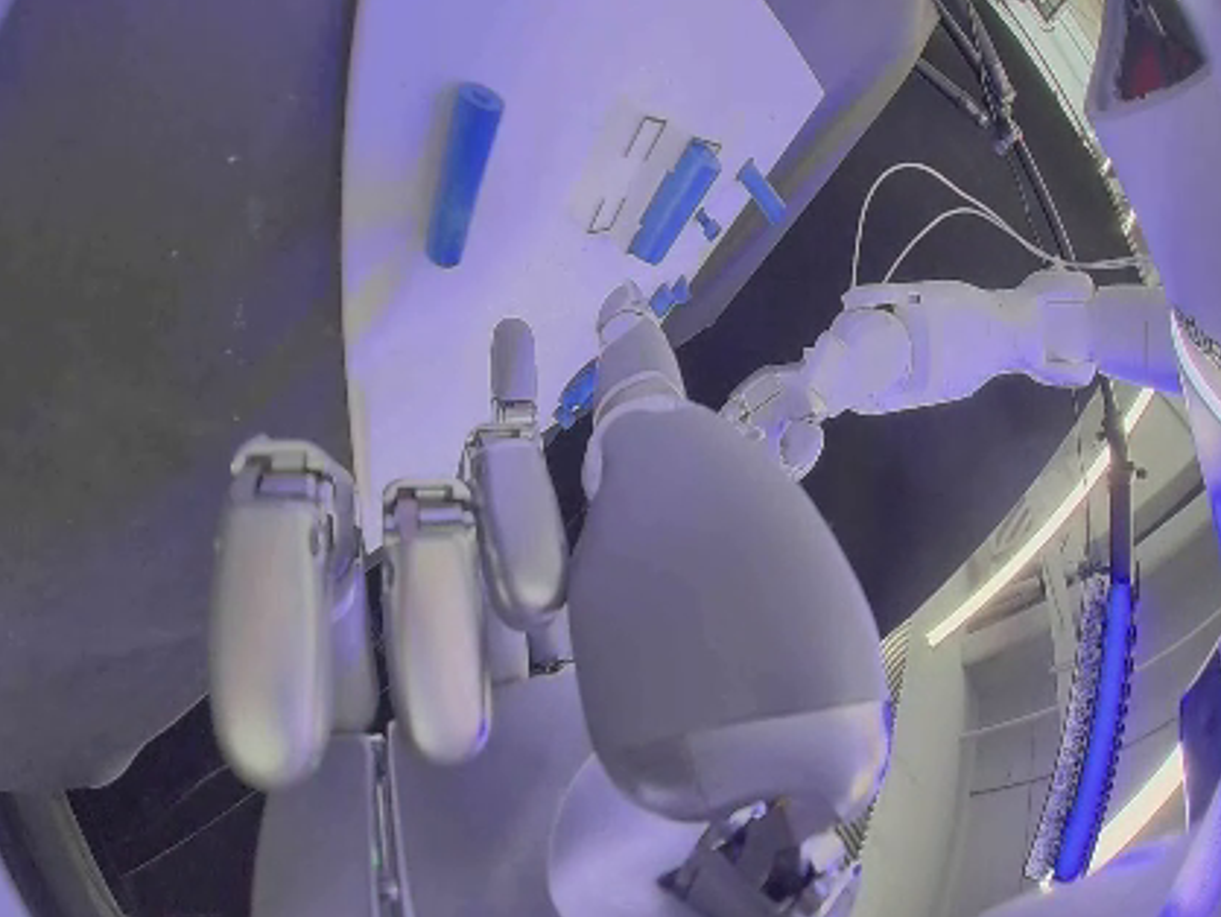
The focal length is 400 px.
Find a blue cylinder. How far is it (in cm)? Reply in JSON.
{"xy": [474, 118], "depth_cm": 9.1}
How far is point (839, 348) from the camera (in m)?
0.34
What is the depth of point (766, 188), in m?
0.26
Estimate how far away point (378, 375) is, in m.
0.16
